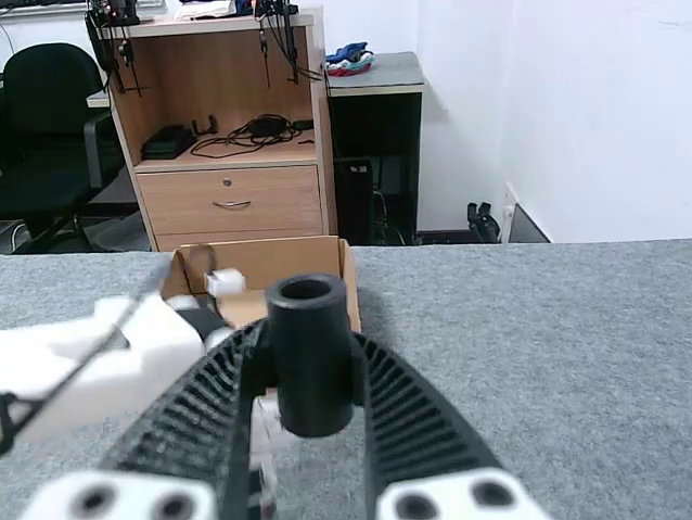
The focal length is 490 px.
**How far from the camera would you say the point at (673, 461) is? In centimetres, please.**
Around 35 centimetres

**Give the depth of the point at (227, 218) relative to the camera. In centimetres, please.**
Around 129 centimetres

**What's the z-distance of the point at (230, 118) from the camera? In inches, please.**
Around 55 inches

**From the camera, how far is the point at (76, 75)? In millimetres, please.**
Around 1473 millimetres

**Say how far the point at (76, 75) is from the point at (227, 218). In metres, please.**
Around 0.70 metres

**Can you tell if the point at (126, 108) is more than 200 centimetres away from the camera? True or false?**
False

